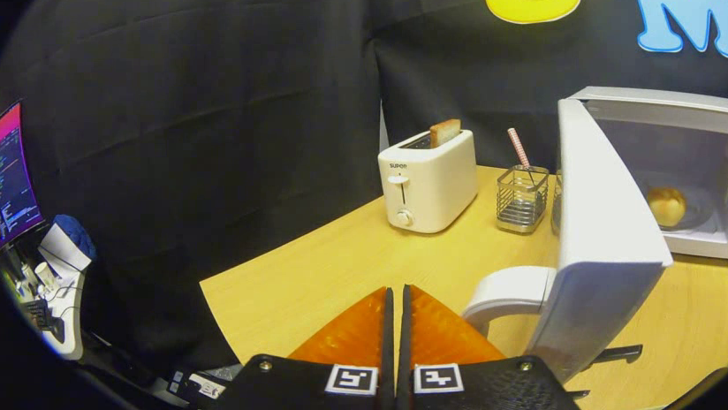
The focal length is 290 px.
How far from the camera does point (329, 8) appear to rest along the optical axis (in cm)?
72.0

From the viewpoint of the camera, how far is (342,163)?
0.93m

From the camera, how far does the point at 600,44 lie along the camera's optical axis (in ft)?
1.26

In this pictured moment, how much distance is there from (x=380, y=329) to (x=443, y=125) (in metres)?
0.47

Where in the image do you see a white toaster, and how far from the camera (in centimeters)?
(428, 180), 45.8 centimeters

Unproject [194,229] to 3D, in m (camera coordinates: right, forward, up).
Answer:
(-0.493, 0.738, -0.093)

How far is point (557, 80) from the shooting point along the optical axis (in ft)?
1.71

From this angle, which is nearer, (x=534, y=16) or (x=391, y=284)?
(x=391, y=284)

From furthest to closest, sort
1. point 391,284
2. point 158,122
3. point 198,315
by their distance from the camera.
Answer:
point 198,315 > point 158,122 > point 391,284

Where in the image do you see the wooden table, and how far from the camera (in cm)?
(323, 270), 48.5 cm

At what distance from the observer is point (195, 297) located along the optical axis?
0.78 meters

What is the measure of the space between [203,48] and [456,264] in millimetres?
846

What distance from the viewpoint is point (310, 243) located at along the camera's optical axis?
1.956 feet

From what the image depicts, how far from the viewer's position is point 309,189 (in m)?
0.90

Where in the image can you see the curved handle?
[510, 292]

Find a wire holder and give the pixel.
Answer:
(522, 200)

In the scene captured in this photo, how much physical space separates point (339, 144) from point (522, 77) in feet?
1.95

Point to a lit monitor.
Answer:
(9, 173)

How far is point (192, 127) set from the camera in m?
0.66

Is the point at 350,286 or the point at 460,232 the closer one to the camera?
the point at 350,286

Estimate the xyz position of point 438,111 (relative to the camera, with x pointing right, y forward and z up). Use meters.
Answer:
(0.229, 0.835, 0.332)

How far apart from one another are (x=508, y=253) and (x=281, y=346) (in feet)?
1.21
